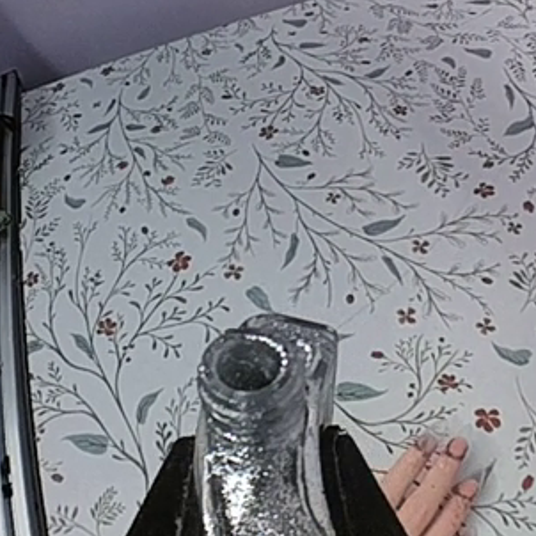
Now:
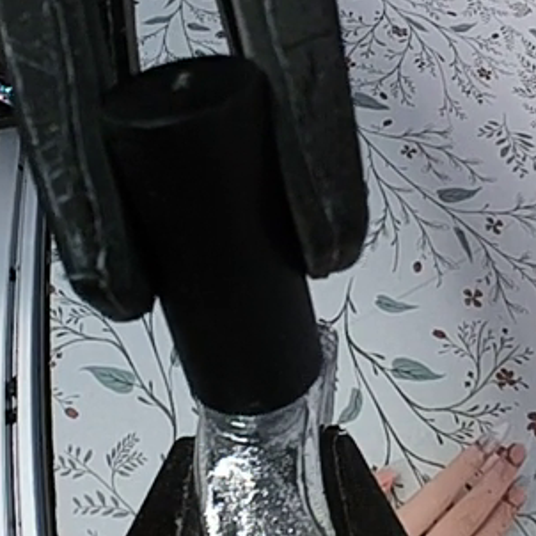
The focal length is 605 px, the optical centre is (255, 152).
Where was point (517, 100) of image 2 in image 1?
[434, 127]
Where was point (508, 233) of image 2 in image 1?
[435, 250]
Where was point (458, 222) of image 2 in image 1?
[385, 251]
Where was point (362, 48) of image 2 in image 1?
[284, 114]
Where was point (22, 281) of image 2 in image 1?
[6, 374]
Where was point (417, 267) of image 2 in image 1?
[350, 298]
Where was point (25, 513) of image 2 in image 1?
out of view
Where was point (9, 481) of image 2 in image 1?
out of view
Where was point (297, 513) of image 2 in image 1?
on the gripper
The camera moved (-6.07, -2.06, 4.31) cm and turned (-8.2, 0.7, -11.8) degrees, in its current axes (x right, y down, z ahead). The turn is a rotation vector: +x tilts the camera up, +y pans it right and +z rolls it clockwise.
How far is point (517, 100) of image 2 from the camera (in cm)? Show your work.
Same point in image 1: (434, 127)
Lens distortion: too large to triangulate
Depth by eye ≈ 48.5 cm
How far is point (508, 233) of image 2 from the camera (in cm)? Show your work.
Same point in image 1: (435, 250)
Lens distortion: too large to triangulate
Depth by eye ≈ 39.4 cm
